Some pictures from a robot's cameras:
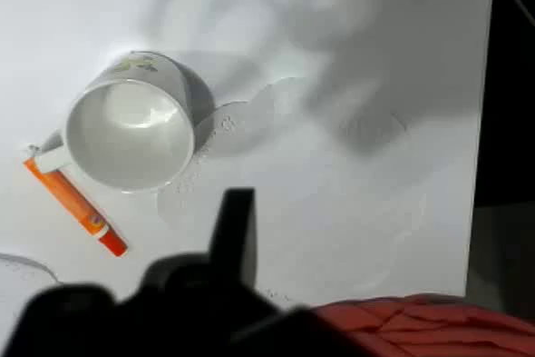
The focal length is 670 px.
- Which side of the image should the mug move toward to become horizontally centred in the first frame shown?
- right
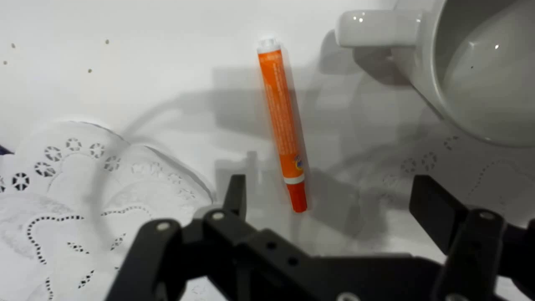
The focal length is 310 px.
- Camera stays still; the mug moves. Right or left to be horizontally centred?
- left
